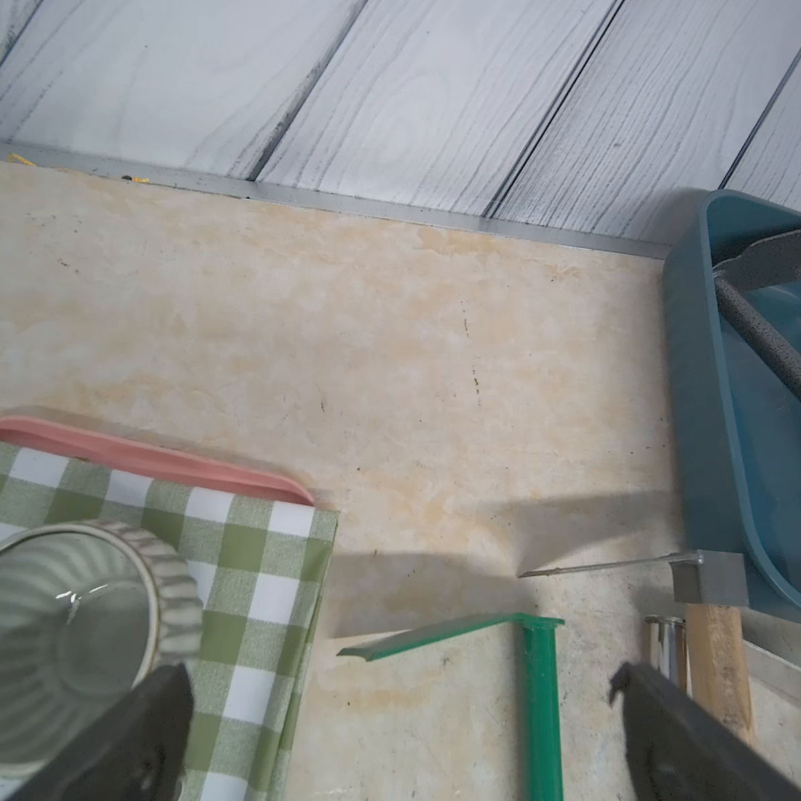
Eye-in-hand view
### Horizontally speaking, is the bowl @ x=75, y=607 right of the tool tip?
No

### How far off is the bowl @ x=75, y=607 from whoever took this picture? [millimeters] Leave out the unit.
243

